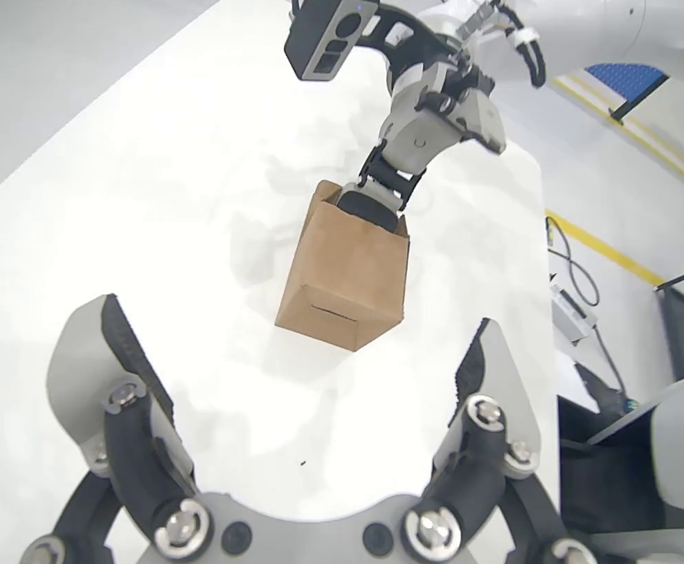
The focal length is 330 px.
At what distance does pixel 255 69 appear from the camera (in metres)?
0.436

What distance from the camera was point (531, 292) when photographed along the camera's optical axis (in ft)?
1.516

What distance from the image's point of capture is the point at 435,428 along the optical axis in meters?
0.306

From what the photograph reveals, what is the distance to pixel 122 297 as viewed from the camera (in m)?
0.245

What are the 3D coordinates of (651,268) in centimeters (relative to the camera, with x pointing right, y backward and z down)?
(173.3, -191.5, -8.0)

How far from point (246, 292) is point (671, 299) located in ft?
7.598

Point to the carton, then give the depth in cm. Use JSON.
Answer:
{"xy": [348, 266], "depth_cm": 24.9}

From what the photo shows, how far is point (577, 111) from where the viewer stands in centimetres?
254.9

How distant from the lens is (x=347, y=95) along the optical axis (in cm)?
48.9

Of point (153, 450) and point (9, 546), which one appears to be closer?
point (153, 450)

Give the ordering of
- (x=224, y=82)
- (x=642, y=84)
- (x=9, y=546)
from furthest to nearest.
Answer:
(x=642, y=84), (x=224, y=82), (x=9, y=546)

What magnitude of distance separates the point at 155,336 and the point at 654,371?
206.0 centimetres

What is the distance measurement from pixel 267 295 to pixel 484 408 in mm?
238

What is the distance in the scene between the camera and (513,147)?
0.628m

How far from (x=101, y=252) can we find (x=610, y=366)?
5.948 ft

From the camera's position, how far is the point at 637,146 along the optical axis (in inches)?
105.19

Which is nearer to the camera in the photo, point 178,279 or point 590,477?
point 178,279

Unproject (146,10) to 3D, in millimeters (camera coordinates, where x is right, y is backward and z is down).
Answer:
(-834, -1354, -1173)
